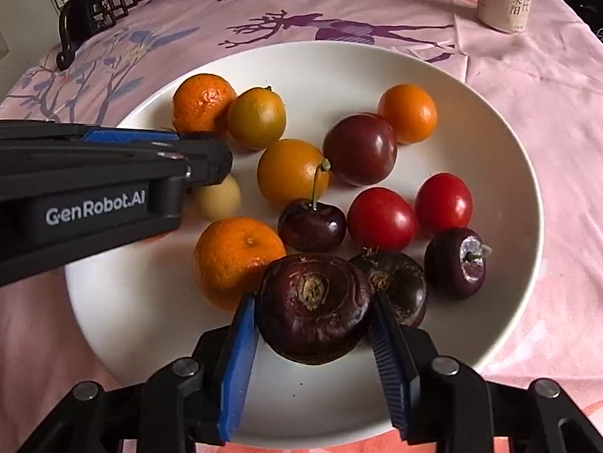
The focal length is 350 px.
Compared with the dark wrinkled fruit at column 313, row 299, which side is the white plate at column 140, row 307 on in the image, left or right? left
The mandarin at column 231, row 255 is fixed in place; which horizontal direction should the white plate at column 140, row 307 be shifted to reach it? right
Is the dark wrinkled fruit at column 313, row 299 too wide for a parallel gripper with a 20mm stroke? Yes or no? yes
